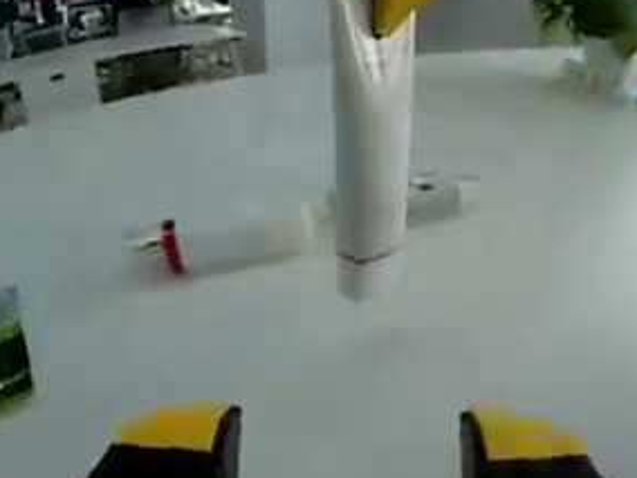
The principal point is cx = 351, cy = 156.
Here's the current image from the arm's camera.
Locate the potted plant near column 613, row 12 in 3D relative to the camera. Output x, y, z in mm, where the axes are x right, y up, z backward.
(577, 402, -884)
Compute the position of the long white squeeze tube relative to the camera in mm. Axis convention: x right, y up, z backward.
(10, 62, -231)
